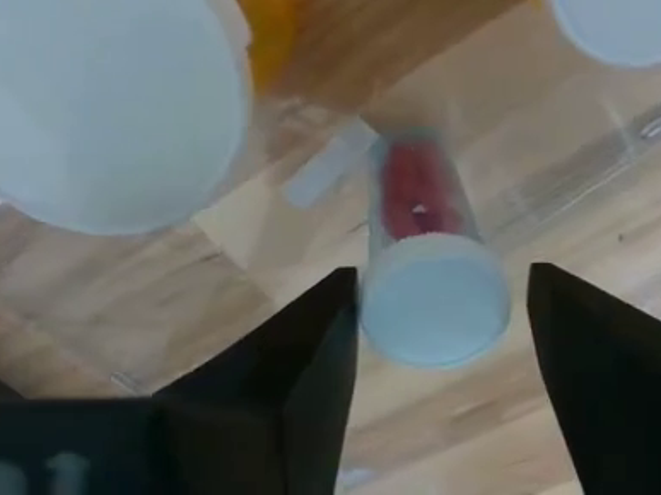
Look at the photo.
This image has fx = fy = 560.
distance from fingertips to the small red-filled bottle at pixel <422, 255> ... 2.2 cm
